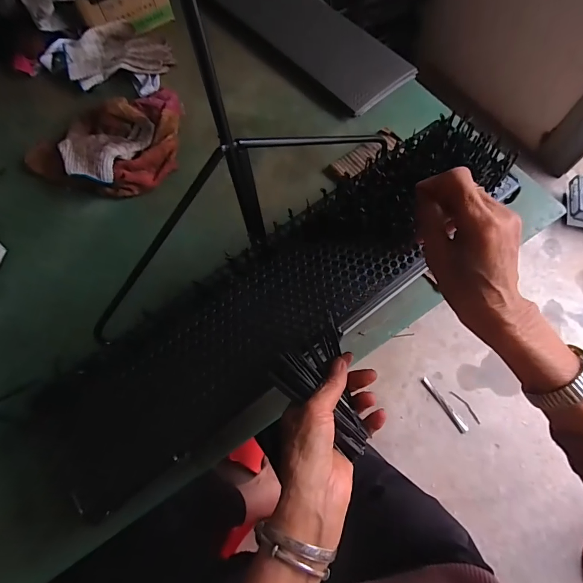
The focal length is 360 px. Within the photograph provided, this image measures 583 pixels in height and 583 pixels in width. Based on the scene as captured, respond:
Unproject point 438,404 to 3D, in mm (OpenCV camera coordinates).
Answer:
(412, 317, 1013)

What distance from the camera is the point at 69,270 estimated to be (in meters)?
0.522

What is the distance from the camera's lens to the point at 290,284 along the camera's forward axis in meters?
0.422

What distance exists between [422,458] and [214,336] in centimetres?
82.9

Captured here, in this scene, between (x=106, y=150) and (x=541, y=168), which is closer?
(x=106, y=150)

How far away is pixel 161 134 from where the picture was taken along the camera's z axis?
0.587m

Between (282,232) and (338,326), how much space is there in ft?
0.429

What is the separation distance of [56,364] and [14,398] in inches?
2.37

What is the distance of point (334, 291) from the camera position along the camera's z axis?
414 millimetres

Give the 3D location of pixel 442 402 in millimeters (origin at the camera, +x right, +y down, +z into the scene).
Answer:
(425, 312, 1013)

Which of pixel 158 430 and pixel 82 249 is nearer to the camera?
pixel 158 430

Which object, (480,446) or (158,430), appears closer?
(158,430)

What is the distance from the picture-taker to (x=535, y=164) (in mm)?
1329

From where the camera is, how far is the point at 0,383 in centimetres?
46.8

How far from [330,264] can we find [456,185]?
17.9 centimetres

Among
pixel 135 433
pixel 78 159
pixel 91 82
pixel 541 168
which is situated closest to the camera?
pixel 135 433

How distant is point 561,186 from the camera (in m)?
1.270

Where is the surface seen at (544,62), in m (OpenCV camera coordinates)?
(0.860, -0.776, 1.226)

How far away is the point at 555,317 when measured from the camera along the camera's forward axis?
43.95 inches

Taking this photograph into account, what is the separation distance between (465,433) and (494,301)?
33.74 inches

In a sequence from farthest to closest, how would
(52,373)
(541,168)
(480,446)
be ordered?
1. (541,168)
2. (480,446)
3. (52,373)

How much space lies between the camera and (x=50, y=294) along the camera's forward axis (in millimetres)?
508

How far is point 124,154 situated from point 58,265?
0.191m
